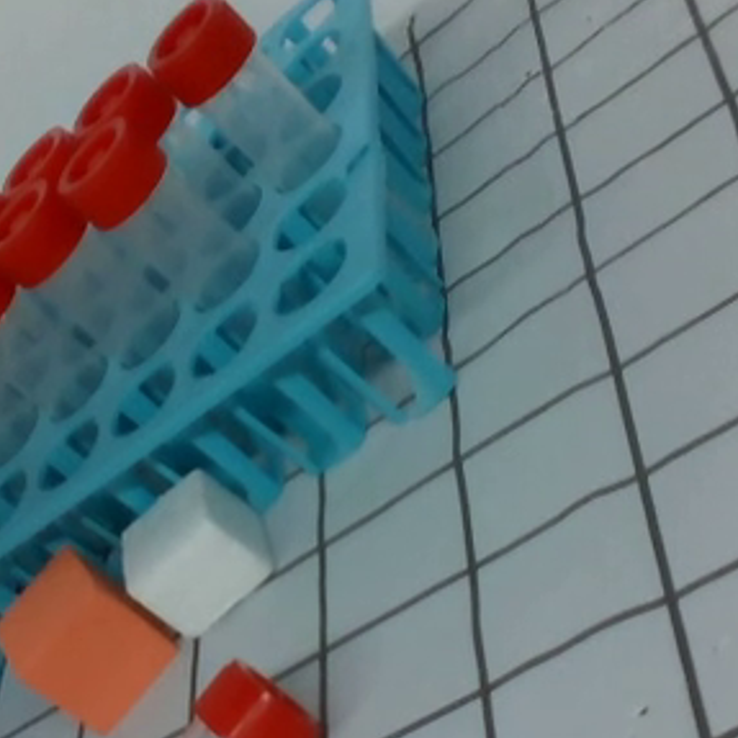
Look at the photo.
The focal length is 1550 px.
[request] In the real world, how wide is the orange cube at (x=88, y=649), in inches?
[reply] about 1.9 in
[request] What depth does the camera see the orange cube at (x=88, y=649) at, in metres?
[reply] about 0.451 m
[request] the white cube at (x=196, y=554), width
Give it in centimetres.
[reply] about 4.2 cm
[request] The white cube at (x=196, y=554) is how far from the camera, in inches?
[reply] about 17.3 in
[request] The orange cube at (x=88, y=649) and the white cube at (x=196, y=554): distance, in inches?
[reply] about 1.7 in
